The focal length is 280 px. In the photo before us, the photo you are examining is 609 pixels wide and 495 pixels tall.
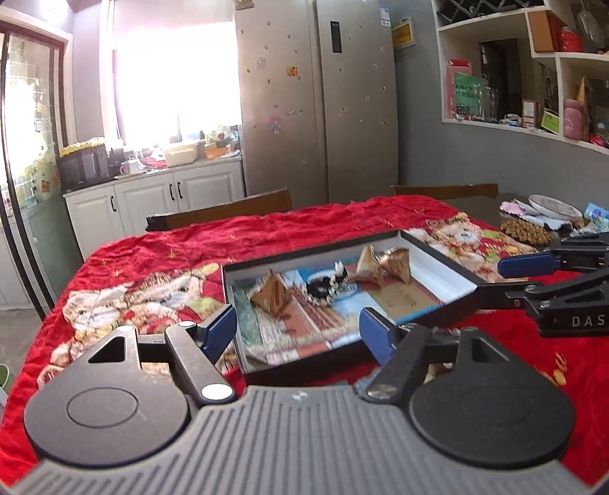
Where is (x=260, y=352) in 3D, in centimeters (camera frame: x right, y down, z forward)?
(-4.4, 12.1, 29.1)

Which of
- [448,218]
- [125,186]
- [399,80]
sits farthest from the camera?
[125,186]

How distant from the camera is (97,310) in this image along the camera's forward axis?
1.200 ft

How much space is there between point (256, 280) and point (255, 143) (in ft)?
3.774

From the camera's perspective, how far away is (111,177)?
5.250ft

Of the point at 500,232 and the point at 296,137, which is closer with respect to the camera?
the point at 500,232

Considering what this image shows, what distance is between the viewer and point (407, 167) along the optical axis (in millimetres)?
1635

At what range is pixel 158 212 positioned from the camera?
5.701 feet

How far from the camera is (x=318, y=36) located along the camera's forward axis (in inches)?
48.95

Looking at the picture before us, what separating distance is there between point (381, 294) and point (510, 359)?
32.3 centimetres

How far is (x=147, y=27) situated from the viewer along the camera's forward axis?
1556mm

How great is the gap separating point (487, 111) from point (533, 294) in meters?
1.351

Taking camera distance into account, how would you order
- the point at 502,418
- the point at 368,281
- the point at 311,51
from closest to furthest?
1. the point at 502,418
2. the point at 368,281
3. the point at 311,51

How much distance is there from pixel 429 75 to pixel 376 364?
1560mm

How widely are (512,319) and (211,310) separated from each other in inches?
16.36

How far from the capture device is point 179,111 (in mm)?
1933

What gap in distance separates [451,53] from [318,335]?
1.547 metres

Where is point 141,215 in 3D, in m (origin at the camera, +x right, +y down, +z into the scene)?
(-1.094, -0.180, 1.713)

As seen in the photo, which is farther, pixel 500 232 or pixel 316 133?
pixel 316 133

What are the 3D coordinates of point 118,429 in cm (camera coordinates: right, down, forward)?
(-3.8, 3.9, 4.0)

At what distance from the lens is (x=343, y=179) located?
158.7 centimetres

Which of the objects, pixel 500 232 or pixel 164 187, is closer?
pixel 500 232

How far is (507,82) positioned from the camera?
0.990 meters
